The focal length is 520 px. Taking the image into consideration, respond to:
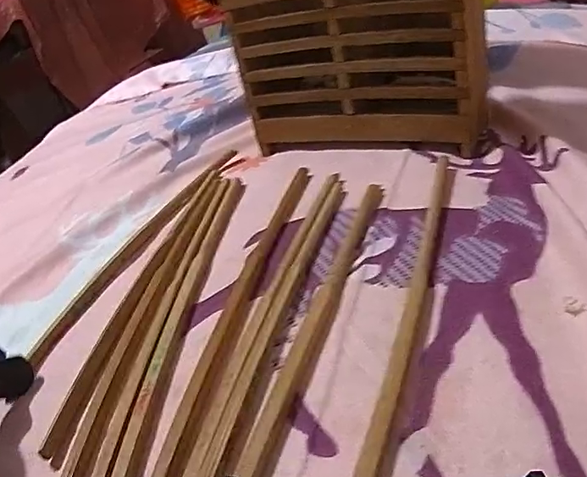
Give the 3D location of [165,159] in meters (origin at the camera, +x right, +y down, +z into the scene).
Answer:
(-0.098, -0.062, 0.389)

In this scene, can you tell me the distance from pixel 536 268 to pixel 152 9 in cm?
219.7

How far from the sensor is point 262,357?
0.622ft

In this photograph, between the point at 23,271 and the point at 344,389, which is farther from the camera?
the point at 23,271

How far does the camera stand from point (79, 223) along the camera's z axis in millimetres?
346

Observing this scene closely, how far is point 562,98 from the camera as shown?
1.033ft

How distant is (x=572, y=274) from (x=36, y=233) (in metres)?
0.351

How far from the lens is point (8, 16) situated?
1.422 metres

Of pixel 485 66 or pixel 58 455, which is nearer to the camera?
pixel 58 455

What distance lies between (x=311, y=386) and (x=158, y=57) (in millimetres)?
2206

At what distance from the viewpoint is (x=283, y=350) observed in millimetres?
193

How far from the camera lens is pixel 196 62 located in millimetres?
637

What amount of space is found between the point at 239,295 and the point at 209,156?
16.9 centimetres

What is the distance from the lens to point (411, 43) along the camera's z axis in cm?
26.9

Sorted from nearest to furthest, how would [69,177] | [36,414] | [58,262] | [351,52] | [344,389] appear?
1. [344,389]
2. [36,414]
3. [351,52]
4. [58,262]
5. [69,177]

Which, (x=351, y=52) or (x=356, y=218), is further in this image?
(x=351, y=52)

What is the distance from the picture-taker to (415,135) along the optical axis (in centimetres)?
29.4

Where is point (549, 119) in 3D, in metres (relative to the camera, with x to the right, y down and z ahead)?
(0.153, -0.080, 0.292)

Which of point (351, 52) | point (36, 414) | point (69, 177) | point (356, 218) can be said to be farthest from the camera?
point (69, 177)

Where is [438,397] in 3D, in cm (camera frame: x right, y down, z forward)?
(4.5, 4.9, 15.3)

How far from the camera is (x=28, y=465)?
17.9 cm

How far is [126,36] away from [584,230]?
6.772 feet

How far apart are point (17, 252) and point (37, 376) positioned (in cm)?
15.6
